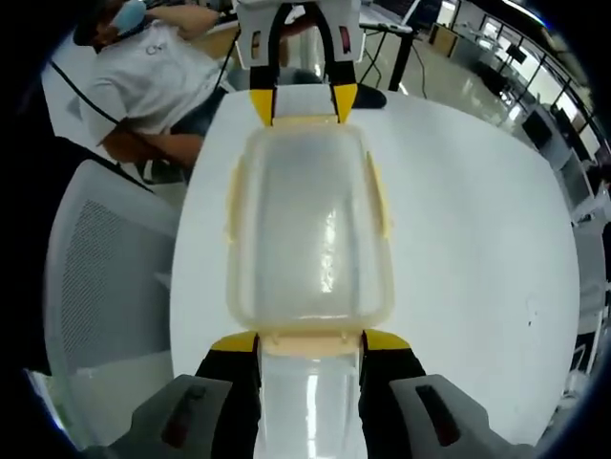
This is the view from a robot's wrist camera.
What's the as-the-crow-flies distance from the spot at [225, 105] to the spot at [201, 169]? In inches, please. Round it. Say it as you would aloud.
six inches

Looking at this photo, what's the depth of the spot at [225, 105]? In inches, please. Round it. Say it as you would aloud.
twelve inches

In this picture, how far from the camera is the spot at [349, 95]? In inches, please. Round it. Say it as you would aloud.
six inches

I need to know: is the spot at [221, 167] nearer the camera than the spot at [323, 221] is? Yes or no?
no

